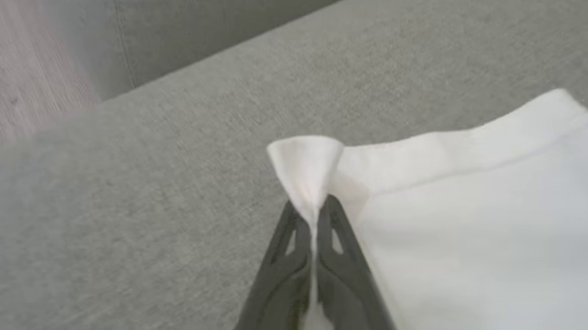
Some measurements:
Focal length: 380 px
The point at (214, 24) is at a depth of 31.2 cm.
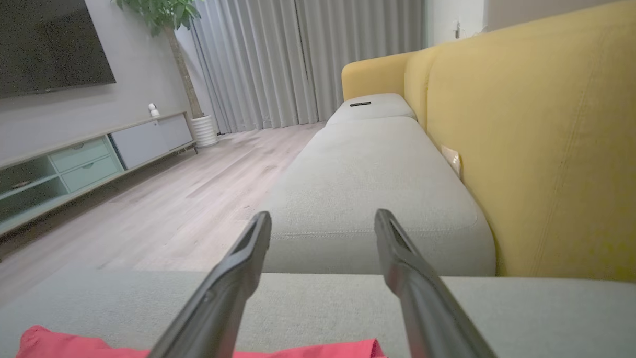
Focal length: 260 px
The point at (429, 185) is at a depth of 62.1 cm.
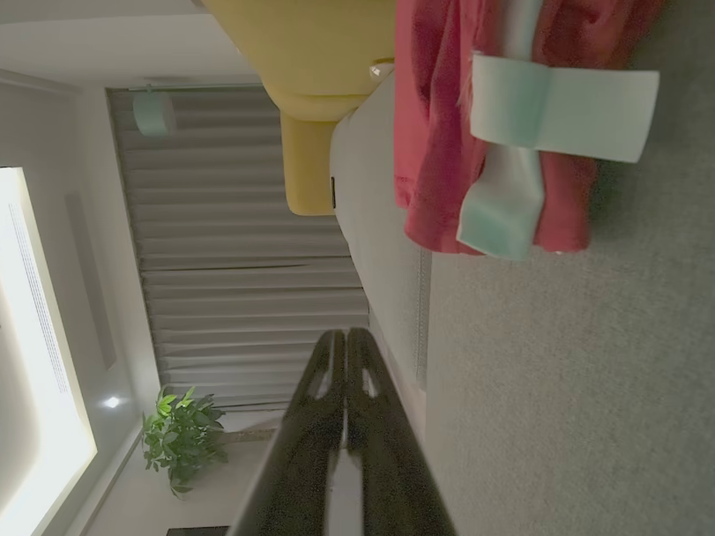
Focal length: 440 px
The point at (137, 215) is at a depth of 375.0 cm.
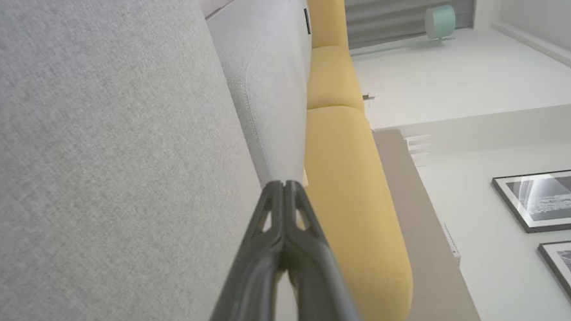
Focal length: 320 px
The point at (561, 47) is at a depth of 252.9 cm.
